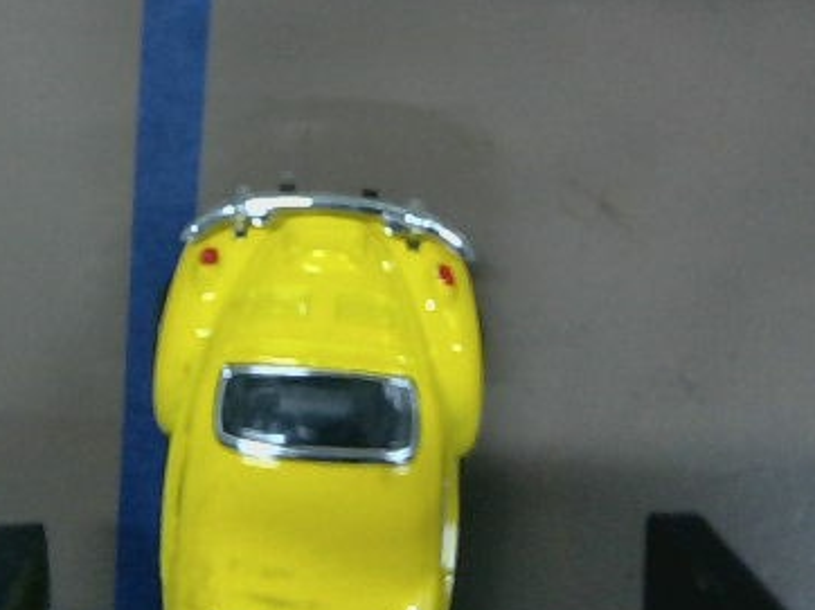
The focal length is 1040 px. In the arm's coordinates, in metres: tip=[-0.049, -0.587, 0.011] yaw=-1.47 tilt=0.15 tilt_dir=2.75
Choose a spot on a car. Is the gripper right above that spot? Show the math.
Car: pixel (320, 352)
Spot straight below the gripper: (343, 554)
Gap right in the picture ≈ -0.003 m
Gap up in the picture ≈ 0.041 m
Picture right, in the arm's axes = (cos(yaw), sin(yaw)) = (cos(-1.47), sin(-1.47)) = (0.101, -0.995)
Picture up, in the arm's axes = (-sin(yaw), cos(yaw)) = (0.995, 0.101)
Move = gap right · picture right + gap up · picture up = -0.003 · (0.101, -0.995) + 0.041 · (0.995, 0.101) = (0.040, 0.007) m
Target = tip + move = (-0.049, -0.587) + (0.040, 0.007) = (-0.009, -0.580) m
Distance to move = √(0.040² + 0.007²) = 0.041 m
Lined up (within 0.02 m)? 0.041 ≥ 0.02, so no
